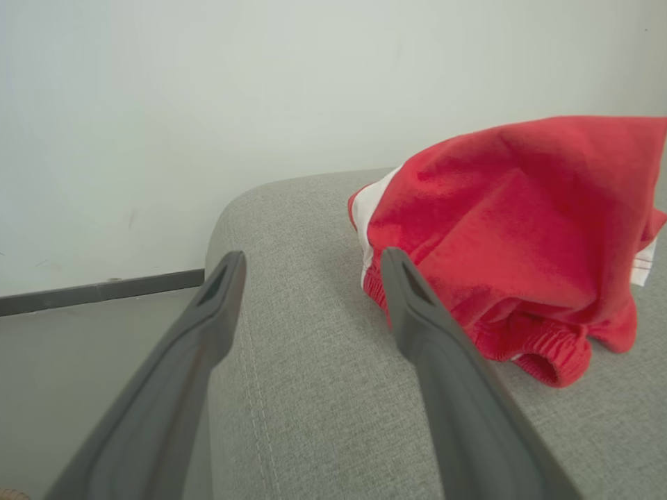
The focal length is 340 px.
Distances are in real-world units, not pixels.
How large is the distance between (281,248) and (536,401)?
0.226 m

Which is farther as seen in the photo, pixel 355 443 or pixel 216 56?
pixel 216 56

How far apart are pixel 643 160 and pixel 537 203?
0.039 m

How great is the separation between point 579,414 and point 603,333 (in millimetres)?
53

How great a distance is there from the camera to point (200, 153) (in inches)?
26.17

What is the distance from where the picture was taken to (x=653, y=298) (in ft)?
0.907

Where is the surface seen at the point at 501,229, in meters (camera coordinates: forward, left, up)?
(0.172, -0.079, 0.010)

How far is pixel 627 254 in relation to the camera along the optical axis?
14.7 centimetres

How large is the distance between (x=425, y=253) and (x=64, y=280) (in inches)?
32.53

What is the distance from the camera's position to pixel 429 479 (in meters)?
0.165

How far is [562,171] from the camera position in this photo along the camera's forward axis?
15.7 centimetres

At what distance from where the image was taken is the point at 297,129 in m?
0.711

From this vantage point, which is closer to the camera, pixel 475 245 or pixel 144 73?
pixel 475 245

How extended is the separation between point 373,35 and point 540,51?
0.394m

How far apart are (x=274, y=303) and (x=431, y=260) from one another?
0.446 feet

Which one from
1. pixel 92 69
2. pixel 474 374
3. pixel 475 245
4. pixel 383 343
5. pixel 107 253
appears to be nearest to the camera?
pixel 474 374

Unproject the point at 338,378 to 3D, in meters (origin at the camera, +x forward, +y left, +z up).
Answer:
(0.211, -0.003, -0.081)

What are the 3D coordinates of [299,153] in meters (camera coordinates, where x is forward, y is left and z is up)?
(0.741, 0.074, 0.206)

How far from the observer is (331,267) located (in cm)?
29.0

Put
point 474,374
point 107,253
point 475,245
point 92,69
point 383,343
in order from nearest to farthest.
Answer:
point 474,374, point 475,245, point 383,343, point 92,69, point 107,253

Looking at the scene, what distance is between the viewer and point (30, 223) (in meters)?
0.609

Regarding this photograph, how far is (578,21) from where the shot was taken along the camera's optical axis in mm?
781

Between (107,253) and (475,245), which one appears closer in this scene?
(475,245)
